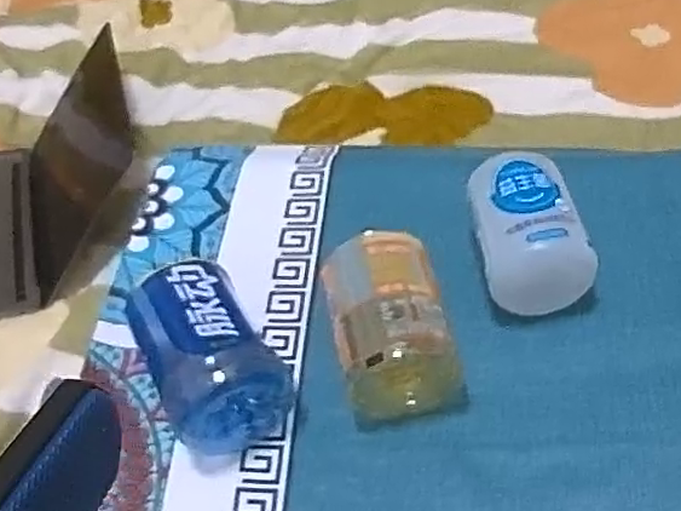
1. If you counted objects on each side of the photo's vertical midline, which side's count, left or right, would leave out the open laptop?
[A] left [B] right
B
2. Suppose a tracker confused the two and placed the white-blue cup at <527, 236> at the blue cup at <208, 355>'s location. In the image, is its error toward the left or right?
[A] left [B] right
A
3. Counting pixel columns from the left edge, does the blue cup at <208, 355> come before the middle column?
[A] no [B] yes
B
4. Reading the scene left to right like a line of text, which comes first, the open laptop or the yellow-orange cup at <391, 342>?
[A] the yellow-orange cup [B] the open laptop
B
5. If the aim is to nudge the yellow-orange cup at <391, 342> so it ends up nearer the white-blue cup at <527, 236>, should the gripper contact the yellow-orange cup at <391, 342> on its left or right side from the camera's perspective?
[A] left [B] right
A
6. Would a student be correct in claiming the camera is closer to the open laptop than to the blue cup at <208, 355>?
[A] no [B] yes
A
